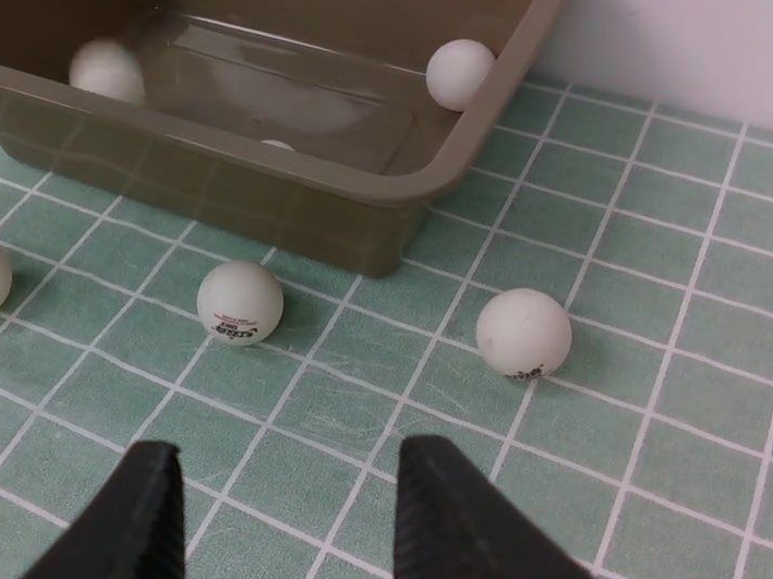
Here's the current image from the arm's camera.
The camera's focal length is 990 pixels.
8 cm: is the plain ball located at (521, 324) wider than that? no
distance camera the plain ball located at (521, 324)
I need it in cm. 42.3 cm
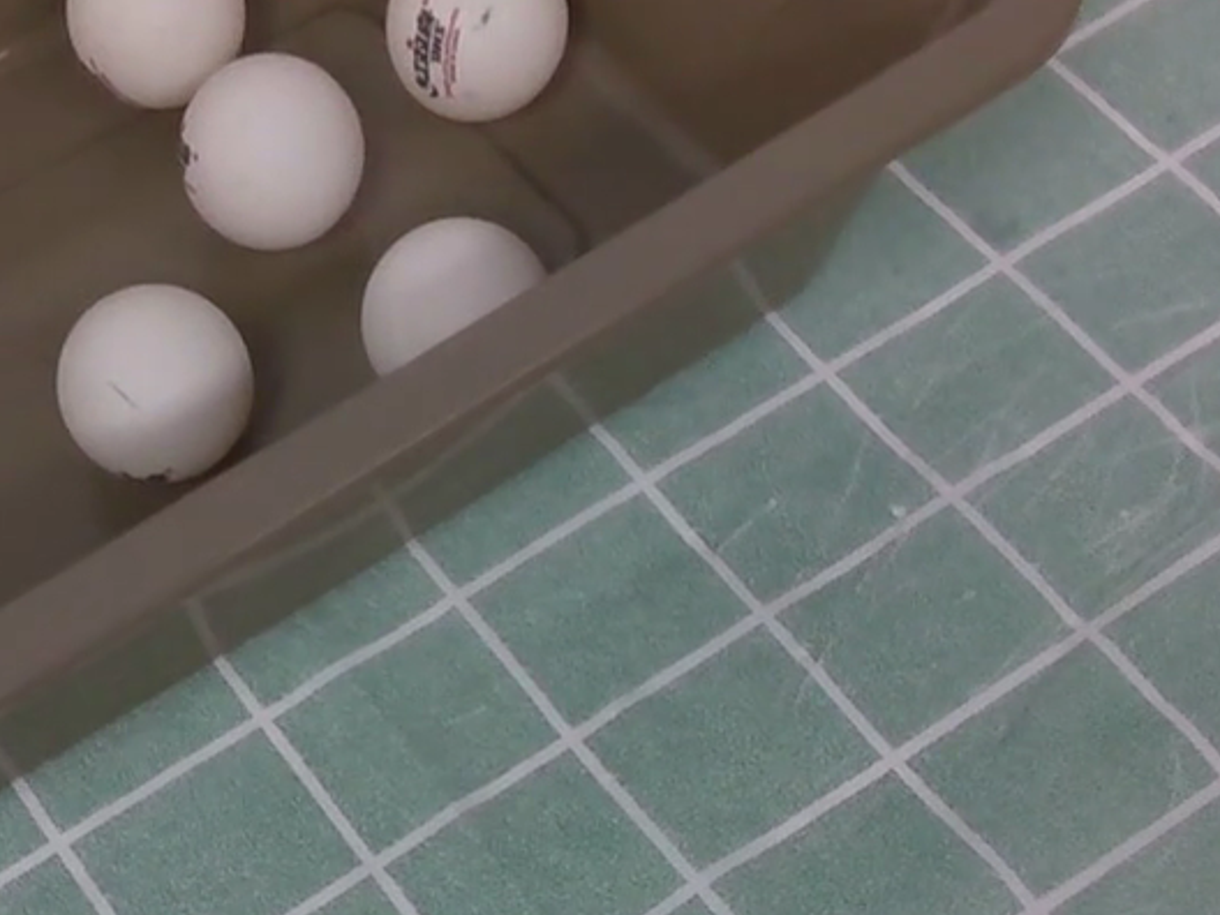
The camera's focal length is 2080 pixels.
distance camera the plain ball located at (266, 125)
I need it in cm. 44.0 cm
